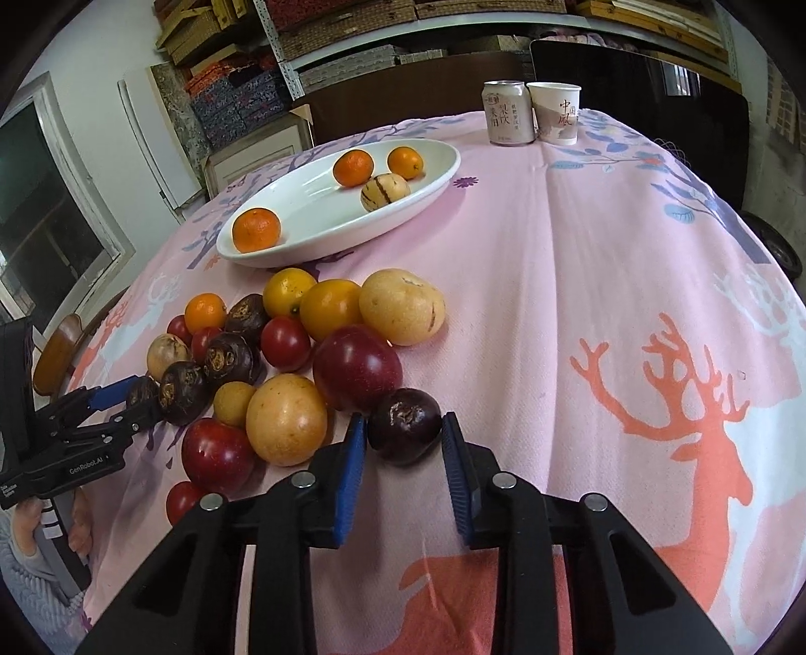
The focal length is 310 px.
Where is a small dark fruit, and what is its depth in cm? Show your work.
Position in the image: (404, 426)
Edge pixels: (379, 455), (429, 395)
Size in pixels = √((429 - 379)² + (455 - 395)²) = 78 px
True size ≈ 3.1 cm
Distance from the camera = focal length · true size / size in pixels = 310 · 3.1 / 78 = 12.3 cm
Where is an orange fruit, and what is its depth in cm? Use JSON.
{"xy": [256, 231], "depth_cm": 23.7}
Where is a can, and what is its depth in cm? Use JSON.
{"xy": [508, 101], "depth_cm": 28.0}
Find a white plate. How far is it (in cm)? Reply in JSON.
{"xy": [323, 217], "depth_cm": 28.7}
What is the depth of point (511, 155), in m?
0.303
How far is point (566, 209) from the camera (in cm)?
20.4
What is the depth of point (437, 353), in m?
0.154
